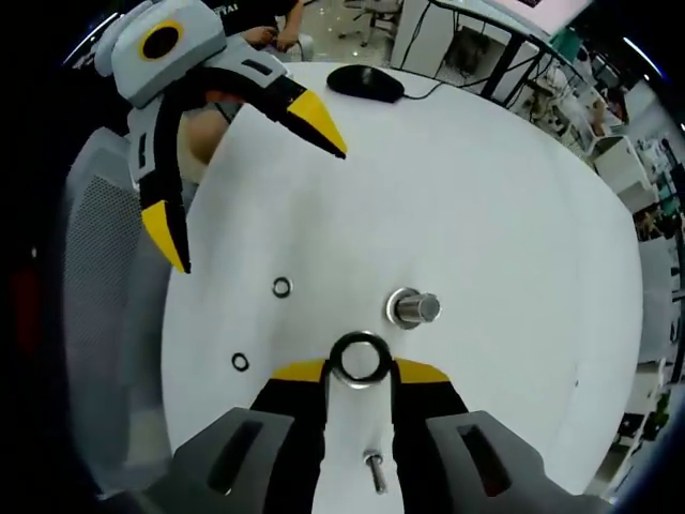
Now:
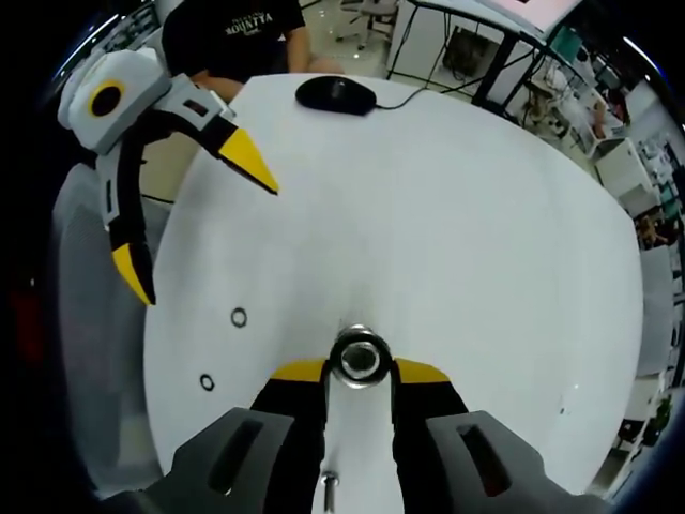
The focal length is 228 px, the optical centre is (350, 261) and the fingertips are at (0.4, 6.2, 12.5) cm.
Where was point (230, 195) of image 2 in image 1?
[264, 173]
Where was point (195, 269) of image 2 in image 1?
[229, 243]
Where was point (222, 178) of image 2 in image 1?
[255, 156]
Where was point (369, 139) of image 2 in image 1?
[398, 127]
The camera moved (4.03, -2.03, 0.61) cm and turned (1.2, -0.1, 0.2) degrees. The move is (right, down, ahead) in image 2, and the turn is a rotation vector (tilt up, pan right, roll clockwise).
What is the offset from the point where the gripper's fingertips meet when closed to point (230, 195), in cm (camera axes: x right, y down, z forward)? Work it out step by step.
Same point in image 1: (264, 173)
Lens distortion: too large to triangulate
Estimated depth ≈ 22.1 cm
Right of the camera ≈ -13.4 cm
Down from the camera ≈ -7.4 cm
Offset = (right, down, depth) - fingertips = (-13.4, -7.4, 22.1) - (0.4, 6.2, 12.5) = (-13.8, -13.6, 9.6) cm
If I closed now, would that point be between the fingertips? no
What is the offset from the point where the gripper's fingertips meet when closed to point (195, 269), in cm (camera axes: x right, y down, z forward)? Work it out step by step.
Same point in image 1: (229, 243)
Lens distortion: too large to triangulate
Estimated depth ≈ 20.0 cm
Right of the camera ≈ -16.5 cm
Down from the camera ≈ 0.8 cm
Offset = (right, down, depth) - fingertips = (-16.5, 0.8, 20.0) - (0.4, 6.2, 12.5) = (-16.9, -5.4, 7.5) cm
If I closed now, would that point be between the fingertips? no
